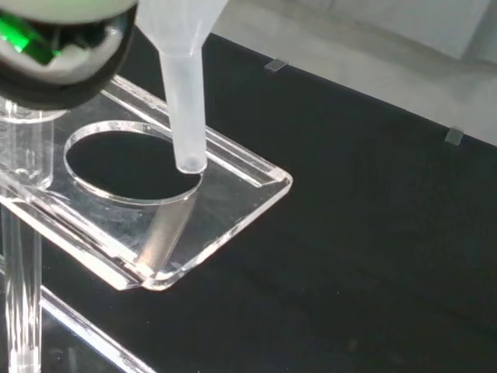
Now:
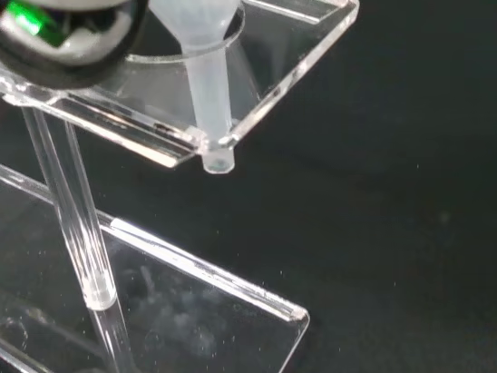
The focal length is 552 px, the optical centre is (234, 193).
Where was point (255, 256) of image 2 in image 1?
[178, 356]
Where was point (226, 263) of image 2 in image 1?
[150, 358]
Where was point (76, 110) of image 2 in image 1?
[54, 228]
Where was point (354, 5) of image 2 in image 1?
[288, 182]
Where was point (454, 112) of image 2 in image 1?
[381, 254]
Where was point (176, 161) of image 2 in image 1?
[124, 286]
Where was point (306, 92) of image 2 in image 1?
hidden
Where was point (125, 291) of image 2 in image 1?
[48, 369]
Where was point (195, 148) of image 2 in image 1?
[141, 281]
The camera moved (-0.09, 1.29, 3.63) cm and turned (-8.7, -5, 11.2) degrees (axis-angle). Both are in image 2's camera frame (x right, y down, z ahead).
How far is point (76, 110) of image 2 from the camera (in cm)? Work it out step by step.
Same point in image 1: (54, 228)
Lens distortion: small
Corrected for the turn = (54, 228) rotated by (8.7, 5, -11.2) degrees = (108, 174)
Parallax in y = 174 − 110 = 64 px
Pixels from centre = 174 − 193 = -19 px
Depth = (focal length × move down − pixels from centre × move ahead) / parallax = (552 × 1.29 − (-19) × 3.63) / 64 = (712.08 − (-68.97)) / 64 = 781.05 / 64 = 12.2 cm
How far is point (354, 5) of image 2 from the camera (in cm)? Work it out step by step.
Same point in image 1: (288, 182)
Lens distortion: small
Corrected for the turn = (288, 182) rotated by (8.7, 5, -11.2) degrees = (327, 82)
Parallax in y = 82 − 5 = 77 px
Pixels from centre = 82 − 193 = -111 px
Depth = (focal length × move down − pixels from centre × move ahead) / parallax = (552 × 1.29 − (-111) × 3.63) / 77 = (712.08 − (-402.93)) / 77 = 1115.01 / 77 = 14.5 cm
